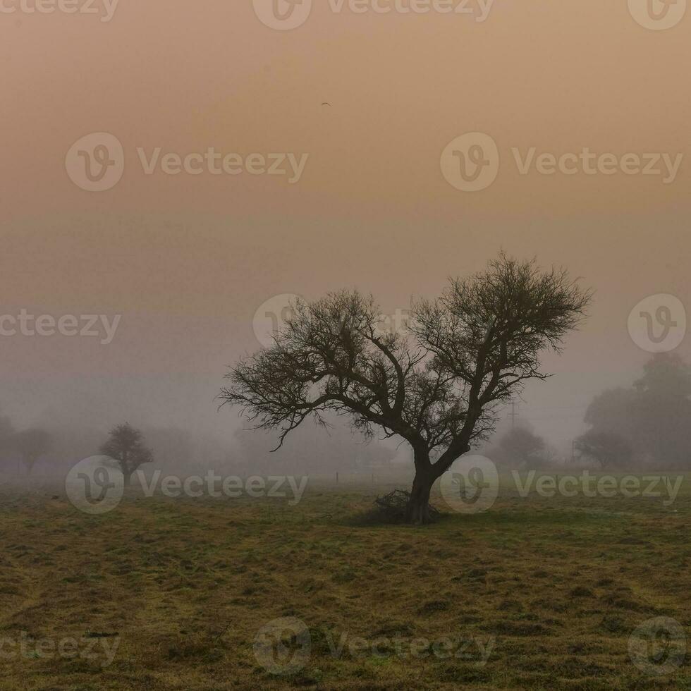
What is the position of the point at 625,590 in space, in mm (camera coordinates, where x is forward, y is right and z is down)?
(16188, 6835, 5975)

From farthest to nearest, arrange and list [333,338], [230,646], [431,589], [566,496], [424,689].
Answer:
[566,496]
[333,338]
[431,589]
[230,646]
[424,689]

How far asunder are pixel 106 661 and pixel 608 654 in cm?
955

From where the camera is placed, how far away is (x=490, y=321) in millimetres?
31609

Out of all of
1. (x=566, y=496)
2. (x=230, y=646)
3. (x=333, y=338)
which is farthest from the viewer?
(x=566, y=496)

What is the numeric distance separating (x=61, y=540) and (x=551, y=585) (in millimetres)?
21329

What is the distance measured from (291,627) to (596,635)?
6.47 m

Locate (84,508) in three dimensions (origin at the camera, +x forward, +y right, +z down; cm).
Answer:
(4553, -1787, 1115)

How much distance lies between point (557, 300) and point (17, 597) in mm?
24878

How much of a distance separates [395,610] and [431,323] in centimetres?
1815

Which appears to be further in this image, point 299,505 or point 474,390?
point 299,505

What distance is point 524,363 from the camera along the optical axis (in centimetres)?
3238

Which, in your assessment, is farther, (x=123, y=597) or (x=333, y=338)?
(x=333, y=338)

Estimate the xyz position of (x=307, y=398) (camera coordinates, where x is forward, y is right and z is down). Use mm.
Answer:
(32562, -1885, 2611)

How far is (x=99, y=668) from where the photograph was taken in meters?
12.7

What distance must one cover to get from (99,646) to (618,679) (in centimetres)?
1020

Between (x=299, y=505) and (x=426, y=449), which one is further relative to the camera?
(x=299, y=505)

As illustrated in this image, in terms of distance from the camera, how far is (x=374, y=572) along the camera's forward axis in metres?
20.4

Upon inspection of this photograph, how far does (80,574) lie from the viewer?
21656mm

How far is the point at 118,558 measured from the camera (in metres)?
24.5

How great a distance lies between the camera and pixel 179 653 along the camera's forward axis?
1350cm

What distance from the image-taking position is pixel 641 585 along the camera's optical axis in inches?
672

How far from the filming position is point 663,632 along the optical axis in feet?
42.5
